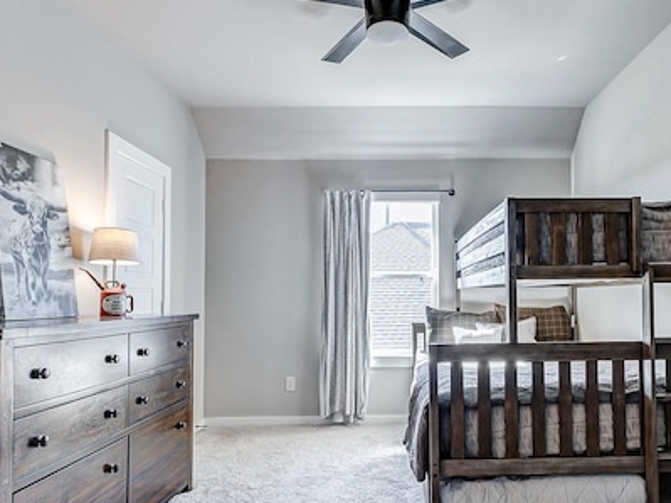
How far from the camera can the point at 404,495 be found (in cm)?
270

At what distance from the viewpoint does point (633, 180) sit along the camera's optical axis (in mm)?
3172

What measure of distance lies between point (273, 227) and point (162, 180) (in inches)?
40.7

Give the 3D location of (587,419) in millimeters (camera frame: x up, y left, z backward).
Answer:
(-786, -1179, -2192)

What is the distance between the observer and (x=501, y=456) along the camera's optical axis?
7.28 ft

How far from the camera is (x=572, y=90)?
372cm

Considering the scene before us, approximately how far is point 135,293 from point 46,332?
1723 mm

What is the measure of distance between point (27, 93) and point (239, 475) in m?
2.33

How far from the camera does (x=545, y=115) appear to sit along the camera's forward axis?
4164 millimetres

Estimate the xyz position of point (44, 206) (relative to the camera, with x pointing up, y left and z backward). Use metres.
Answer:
(0.20, 1.35, -2.67)

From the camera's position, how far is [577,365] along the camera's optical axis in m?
2.99

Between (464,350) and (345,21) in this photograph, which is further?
(345,21)

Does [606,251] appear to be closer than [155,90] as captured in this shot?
Yes

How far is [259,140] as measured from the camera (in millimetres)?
4623

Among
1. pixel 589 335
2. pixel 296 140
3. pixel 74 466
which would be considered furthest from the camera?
pixel 296 140

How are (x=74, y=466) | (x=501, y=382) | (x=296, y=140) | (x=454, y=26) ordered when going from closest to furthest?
(x=74, y=466) < (x=501, y=382) < (x=454, y=26) < (x=296, y=140)

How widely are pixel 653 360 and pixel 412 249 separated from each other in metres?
2.64

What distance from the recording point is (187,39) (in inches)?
129

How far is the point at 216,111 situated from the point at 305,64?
124 cm

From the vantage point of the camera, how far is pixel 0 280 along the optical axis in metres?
2.31

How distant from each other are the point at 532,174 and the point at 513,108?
2.21 feet

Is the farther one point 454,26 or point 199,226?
point 199,226

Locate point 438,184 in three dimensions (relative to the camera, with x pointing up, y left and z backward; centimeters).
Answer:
(60, -94, -456)
